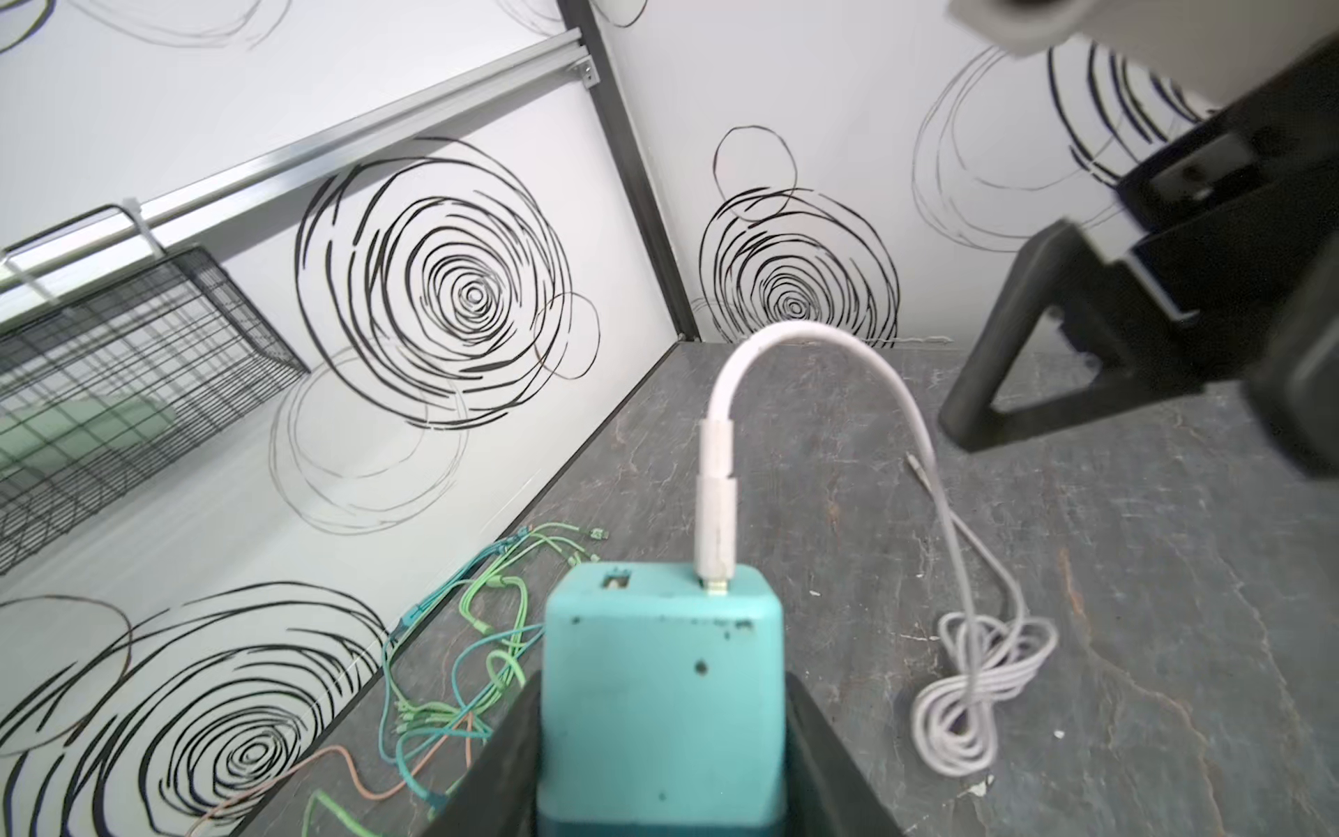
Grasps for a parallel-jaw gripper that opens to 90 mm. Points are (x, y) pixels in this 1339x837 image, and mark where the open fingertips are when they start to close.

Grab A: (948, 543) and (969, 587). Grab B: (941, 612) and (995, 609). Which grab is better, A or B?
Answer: B

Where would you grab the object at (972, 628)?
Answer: [[939, 578], [982, 578]]

